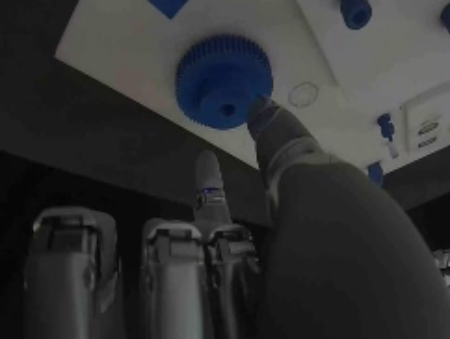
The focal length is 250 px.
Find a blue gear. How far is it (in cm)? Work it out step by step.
Position in the image: (216, 81)
Edge pixels: (187, 115), (257, 45)
Size in the image = sqrt((257 - 187)^2 + (115 - 45)^2) = 99 px
Physical size: about 5.4 cm
Distance = focal length * physical size / size in the image = 250 * 5.4 / 99 = 13.6 cm
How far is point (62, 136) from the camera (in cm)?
15.4
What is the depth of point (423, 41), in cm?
12.6
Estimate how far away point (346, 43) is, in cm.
12.4
